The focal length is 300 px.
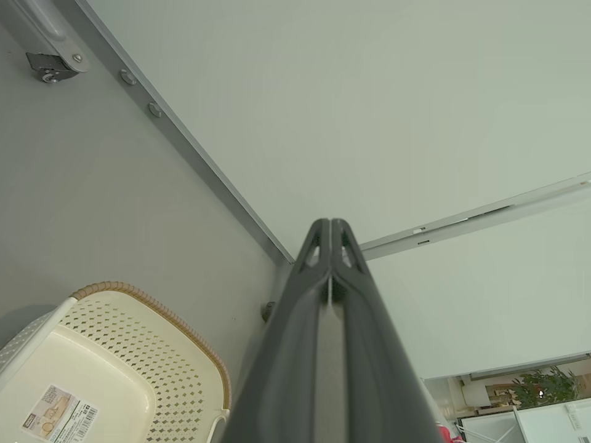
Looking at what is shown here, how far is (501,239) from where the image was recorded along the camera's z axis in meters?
0.795

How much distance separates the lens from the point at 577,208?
690 mm

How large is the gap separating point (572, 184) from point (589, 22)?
364 mm

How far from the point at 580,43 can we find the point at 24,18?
945 millimetres

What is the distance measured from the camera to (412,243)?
33.64 inches

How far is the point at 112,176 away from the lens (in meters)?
0.587

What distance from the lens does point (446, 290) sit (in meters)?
0.955

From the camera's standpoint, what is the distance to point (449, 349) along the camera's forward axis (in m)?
1.183

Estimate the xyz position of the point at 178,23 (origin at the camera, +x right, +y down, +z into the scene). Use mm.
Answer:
(-216, -366, 559)

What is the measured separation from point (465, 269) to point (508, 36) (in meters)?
0.630

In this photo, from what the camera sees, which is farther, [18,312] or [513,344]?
[513,344]

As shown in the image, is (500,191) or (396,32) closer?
(396,32)

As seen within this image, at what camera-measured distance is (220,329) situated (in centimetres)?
69.8

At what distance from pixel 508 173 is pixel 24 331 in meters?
0.902

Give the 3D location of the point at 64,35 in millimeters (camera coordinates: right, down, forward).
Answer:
(-378, -303, 496)

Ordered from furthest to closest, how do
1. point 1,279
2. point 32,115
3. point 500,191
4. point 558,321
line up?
point 558,321 > point 500,191 > point 32,115 > point 1,279

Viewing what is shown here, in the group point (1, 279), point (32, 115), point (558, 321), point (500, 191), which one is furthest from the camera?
point (558, 321)

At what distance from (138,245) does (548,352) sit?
1.498 meters

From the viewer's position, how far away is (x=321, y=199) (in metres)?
0.789

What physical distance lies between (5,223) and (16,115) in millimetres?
177

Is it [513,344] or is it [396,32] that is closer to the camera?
[396,32]

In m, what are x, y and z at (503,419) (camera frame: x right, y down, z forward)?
(2.174, 2.087, 2.959)

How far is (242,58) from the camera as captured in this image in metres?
0.587
